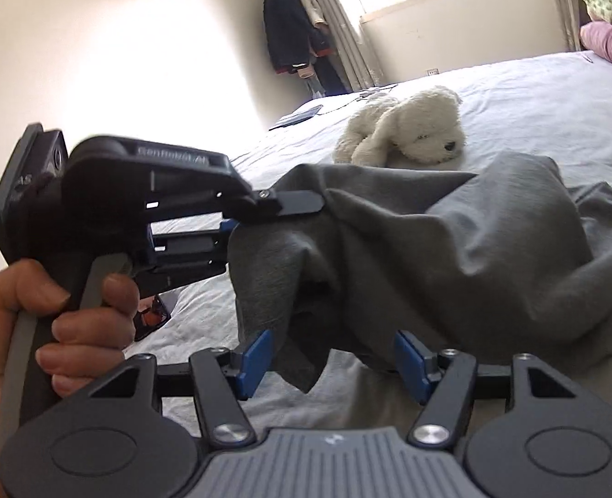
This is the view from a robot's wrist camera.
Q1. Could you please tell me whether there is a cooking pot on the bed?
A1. No, there is no cooking pot to be seen on the bed.

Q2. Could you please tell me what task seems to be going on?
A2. Handling or folding a cloth

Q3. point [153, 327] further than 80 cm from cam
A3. No.

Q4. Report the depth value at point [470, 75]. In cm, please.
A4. 101.7 cm.

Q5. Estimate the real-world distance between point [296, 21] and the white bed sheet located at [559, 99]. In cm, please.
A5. 211.8 cm.

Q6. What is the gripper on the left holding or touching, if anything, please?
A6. A dark grey cloth

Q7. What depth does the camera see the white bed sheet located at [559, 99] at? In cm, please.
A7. 54.3 cm.

